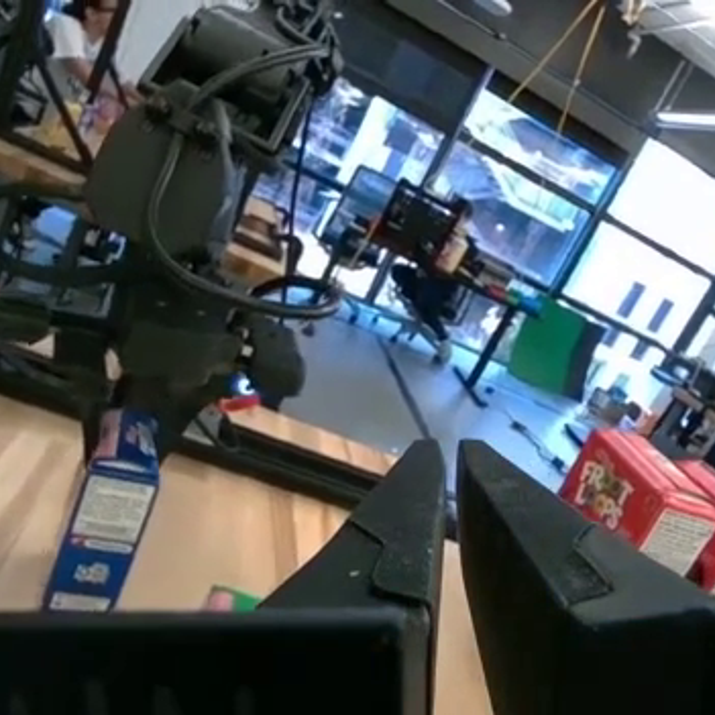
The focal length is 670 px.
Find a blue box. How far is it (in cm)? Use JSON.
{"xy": [121, 479], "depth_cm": 38.5}
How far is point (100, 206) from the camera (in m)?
0.304
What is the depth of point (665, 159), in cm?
456.7
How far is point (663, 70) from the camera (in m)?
4.355
